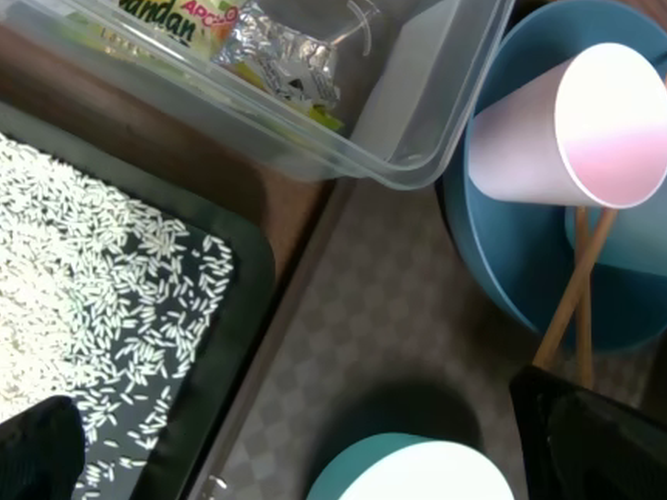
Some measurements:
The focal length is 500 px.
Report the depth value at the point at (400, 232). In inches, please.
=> 11.5
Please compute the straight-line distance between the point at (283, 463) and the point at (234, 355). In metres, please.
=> 0.066
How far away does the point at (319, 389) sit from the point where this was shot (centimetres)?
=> 27.3
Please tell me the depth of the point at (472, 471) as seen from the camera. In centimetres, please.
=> 25.7
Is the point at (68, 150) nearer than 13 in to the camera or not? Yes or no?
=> Yes.
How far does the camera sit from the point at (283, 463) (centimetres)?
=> 26.5
